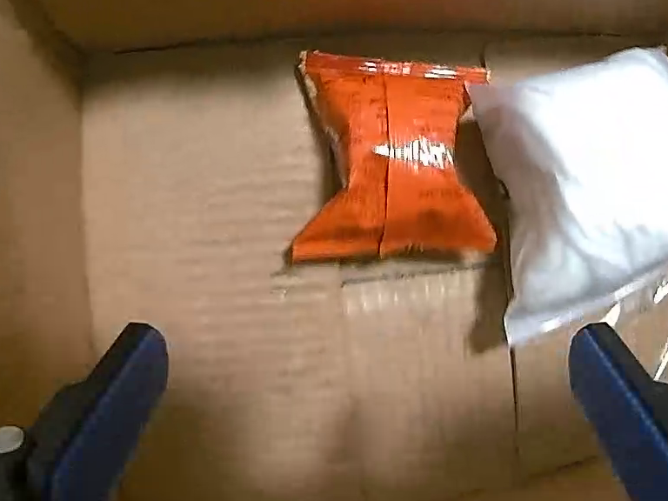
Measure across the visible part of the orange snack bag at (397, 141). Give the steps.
True size ~ 8.7 cm
Edge pixels: (391, 258), (402, 61)
Size in pixels = sqrt((402 - 391)**2 + (258 - 61)**2) = 197 px
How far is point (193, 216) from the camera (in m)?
0.233
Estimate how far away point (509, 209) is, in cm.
23.7
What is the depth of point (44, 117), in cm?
19.1
